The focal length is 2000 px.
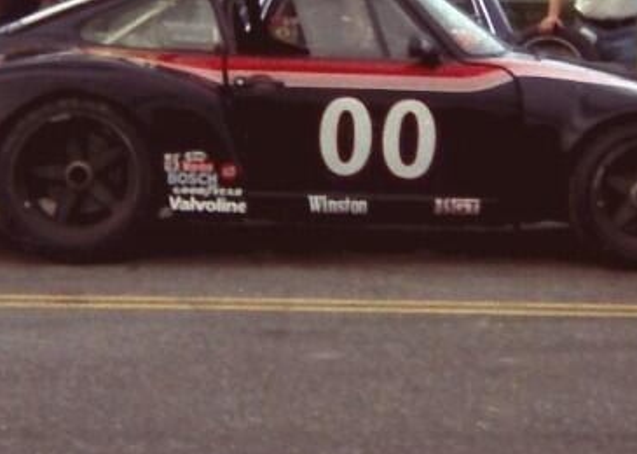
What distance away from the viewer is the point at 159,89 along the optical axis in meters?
8.62

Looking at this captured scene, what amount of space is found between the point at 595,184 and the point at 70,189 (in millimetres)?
2266

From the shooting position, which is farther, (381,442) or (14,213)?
(14,213)

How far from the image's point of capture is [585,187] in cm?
852

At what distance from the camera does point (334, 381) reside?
251 inches

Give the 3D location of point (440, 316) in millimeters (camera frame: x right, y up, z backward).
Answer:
(456, -335, -7493)

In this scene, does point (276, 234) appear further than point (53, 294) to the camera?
Yes

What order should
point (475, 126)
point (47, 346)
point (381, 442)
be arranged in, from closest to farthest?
point (381, 442) < point (47, 346) < point (475, 126)

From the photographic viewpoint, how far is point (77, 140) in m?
8.69

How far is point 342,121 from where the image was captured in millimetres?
8598

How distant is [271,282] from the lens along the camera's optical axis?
8.28m

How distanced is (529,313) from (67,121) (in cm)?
231

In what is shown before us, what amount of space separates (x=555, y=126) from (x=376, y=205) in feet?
2.75

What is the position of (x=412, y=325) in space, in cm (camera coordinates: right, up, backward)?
(34, -36, -732)

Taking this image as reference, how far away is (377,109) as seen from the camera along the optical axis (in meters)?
8.60

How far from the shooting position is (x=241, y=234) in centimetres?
960

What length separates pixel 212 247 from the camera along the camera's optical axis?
30.3 feet

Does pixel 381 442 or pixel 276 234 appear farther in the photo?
pixel 276 234

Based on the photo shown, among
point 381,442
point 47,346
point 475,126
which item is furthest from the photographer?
point 475,126

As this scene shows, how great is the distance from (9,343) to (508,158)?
2.57 m

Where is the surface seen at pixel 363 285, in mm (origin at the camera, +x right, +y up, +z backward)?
(186, -239, -8218)

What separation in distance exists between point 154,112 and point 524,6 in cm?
2093

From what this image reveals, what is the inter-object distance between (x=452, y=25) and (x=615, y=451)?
3710mm
